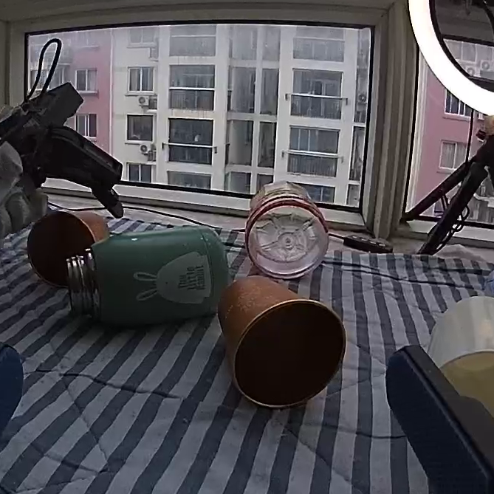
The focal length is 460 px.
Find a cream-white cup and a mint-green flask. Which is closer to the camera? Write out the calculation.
Cream-white cup: pixel (481, 352), depth ≈ 19.5 cm
Mint-green flask: pixel (173, 272), depth ≈ 34.9 cm
Compare the depths: 19.5 < 34.9
Answer: cream-white cup
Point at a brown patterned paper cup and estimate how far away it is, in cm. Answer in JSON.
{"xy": [62, 235], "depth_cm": 42.8}
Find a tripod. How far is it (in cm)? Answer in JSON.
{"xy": [481, 166], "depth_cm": 50.2}
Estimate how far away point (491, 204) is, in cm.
58.7
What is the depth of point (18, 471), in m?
0.198
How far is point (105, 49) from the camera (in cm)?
77.4
